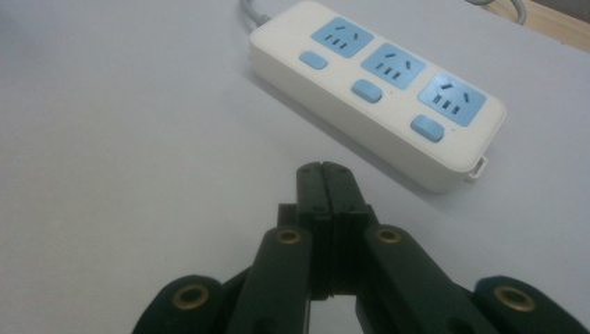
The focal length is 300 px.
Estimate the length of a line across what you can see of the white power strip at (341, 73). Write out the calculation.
Physical span ~ 16.4 cm
Endpoints: (261, 26), (482, 155)
Span in pixels = sqrt((482 - 261)**2 + (155 - 26)**2) = 256 px
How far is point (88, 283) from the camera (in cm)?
15.0
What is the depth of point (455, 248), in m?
0.168
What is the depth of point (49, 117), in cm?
19.9
